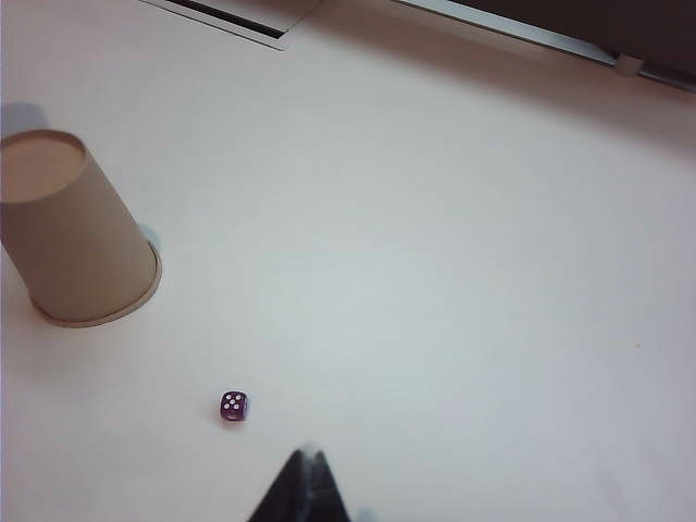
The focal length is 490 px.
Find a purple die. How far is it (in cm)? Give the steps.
Location: (232, 405)
Endpoints: (234, 392), (234, 421)
Size in pixels = 421 - 392 = 29 px
Actual size ≈ 1.5 cm
Distance from the camera = focal length · actual size / size in pixels = 490 · 1.5 / 29 = 25.3 cm
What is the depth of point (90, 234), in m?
0.254
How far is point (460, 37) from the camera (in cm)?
51.8
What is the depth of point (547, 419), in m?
0.277
